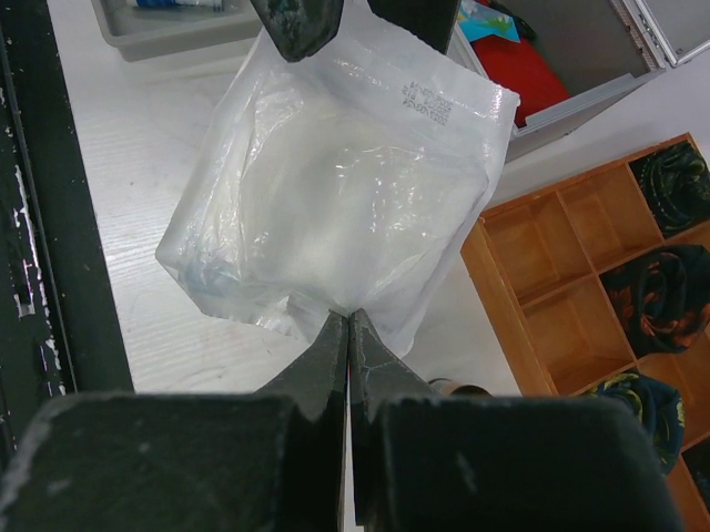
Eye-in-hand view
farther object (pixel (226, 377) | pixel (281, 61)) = pixel (226, 377)
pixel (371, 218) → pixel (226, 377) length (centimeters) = 26.3
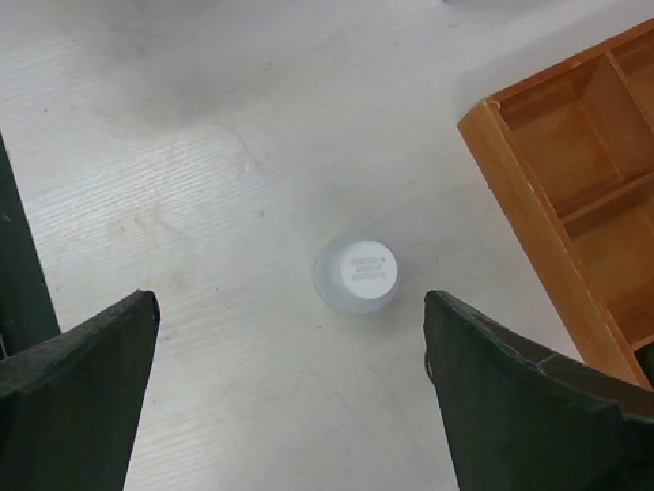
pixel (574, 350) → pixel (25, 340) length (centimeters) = 36.6
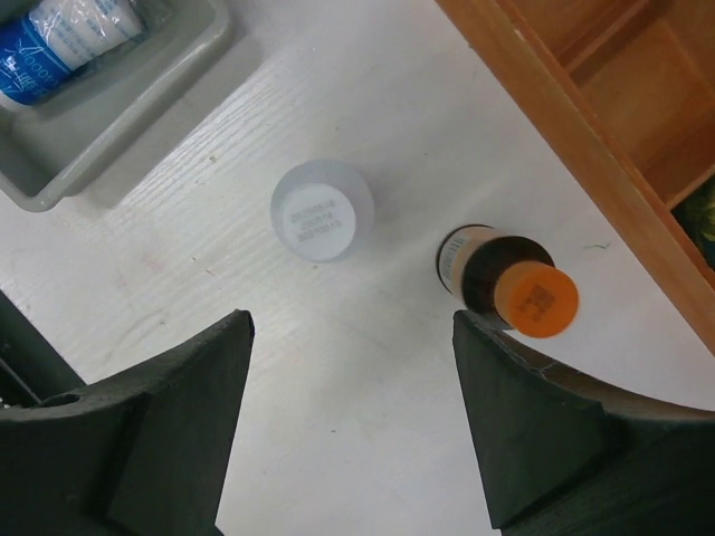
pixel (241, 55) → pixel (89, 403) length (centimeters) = 21.6
